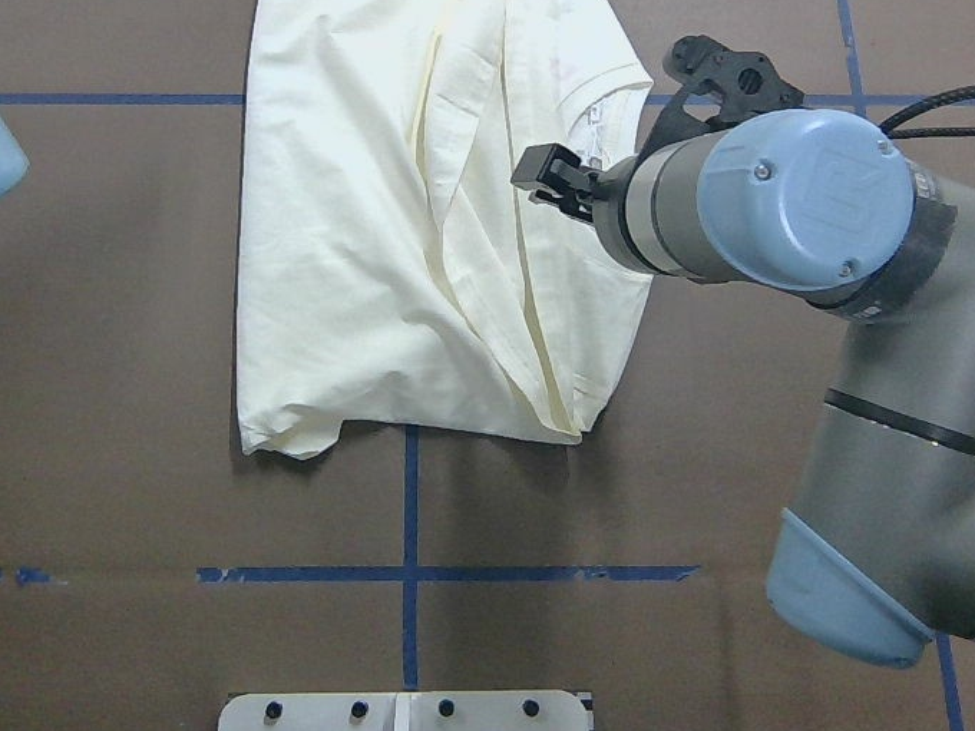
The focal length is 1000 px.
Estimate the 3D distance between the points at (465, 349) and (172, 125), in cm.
33.3
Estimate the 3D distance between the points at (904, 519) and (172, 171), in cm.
63.8
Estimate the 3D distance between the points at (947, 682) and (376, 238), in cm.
53.9
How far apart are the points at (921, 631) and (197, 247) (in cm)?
60.4
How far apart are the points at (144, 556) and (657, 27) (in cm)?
63.1
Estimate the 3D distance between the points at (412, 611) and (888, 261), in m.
0.48
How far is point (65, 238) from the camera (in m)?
0.85
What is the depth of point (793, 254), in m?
0.41
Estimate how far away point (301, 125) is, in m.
0.87
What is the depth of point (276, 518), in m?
0.77
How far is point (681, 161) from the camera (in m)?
0.50
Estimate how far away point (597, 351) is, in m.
0.81
